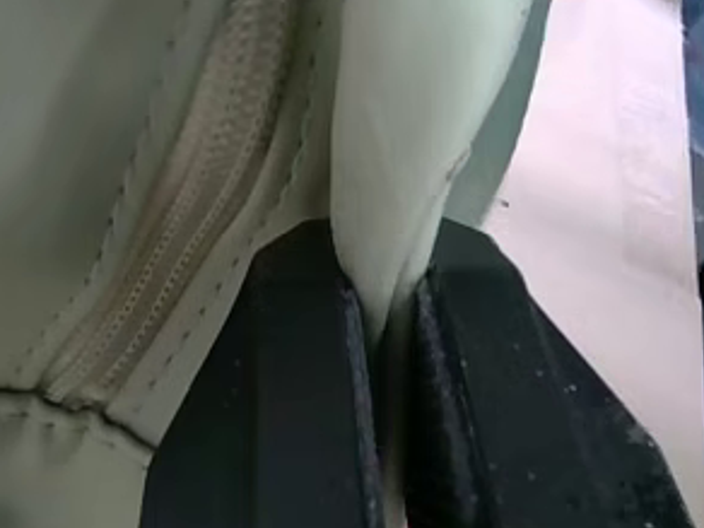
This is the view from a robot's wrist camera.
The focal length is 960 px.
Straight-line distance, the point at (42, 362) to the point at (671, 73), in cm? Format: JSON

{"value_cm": 34}

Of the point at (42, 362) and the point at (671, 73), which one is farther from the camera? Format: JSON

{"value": "point at (671, 73)"}

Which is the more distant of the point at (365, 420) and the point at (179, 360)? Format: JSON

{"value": "point at (179, 360)"}

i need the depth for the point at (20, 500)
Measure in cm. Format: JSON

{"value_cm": 11}

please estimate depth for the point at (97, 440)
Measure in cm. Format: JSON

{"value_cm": 11}

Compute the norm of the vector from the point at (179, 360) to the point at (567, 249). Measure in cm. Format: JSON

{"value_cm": 20}

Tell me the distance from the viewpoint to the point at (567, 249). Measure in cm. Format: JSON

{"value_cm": 29}

